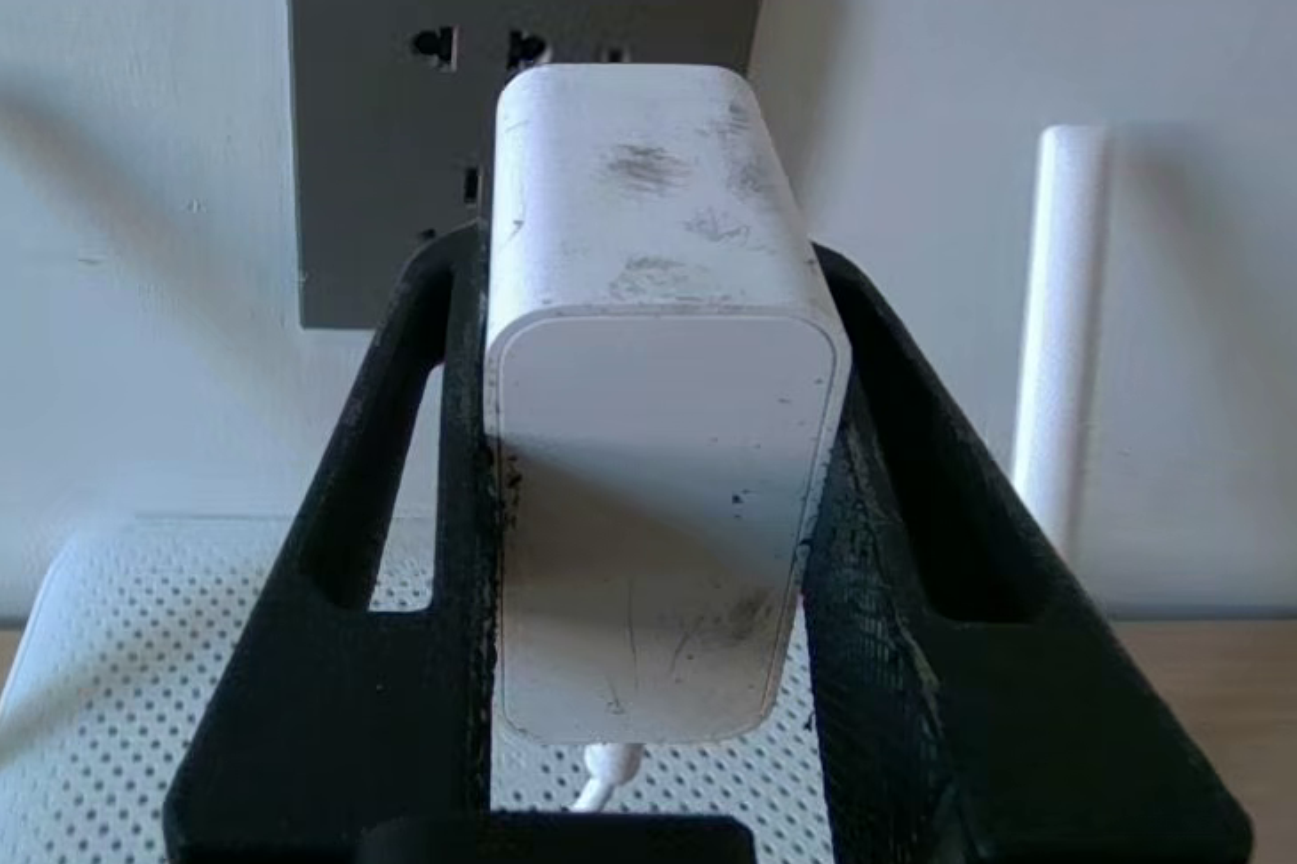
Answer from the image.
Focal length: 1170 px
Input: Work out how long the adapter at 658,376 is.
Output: 0.070m.
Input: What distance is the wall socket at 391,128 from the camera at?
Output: 0.225m.
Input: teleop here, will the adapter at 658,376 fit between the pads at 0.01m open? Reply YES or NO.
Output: NO.
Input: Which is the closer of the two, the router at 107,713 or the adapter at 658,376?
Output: The adapter.
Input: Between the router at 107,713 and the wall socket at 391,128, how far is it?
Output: 0.141m.
